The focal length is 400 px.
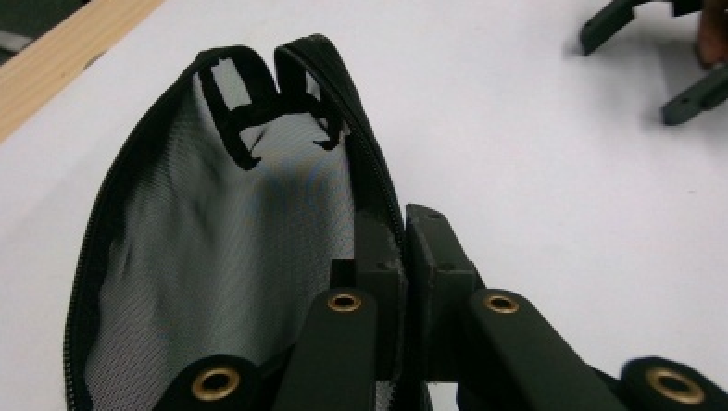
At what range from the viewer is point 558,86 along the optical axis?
283mm

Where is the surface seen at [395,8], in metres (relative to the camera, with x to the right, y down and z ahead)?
(0.027, -0.169, 0.344)

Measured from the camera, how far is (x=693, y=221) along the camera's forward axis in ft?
0.705

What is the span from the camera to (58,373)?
0.165m

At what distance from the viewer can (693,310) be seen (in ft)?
0.606

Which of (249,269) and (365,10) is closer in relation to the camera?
(249,269)

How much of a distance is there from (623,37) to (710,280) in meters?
0.214

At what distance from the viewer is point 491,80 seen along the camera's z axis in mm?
286

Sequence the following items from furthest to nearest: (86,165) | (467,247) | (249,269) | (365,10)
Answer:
(365,10)
(86,165)
(467,247)
(249,269)

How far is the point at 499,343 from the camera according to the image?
61mm

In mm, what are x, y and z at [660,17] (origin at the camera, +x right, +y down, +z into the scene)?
(247, -157, 337)

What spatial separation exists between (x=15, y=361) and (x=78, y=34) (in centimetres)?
28.0

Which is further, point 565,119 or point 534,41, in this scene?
point 534,41

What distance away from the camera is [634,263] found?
199mm

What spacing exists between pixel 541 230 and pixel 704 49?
0.187 metres

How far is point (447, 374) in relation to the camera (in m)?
0.078

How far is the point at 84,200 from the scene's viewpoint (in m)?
0.219

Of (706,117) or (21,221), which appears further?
(706,117)

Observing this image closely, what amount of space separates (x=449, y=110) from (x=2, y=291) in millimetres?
263

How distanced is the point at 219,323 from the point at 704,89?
0.954ft

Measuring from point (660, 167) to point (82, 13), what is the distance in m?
0.461

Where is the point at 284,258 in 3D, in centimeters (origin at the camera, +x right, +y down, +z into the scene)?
(-3.5, 2.3, 17.7)

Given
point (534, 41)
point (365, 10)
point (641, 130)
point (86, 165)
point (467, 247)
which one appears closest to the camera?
point (467, 247)
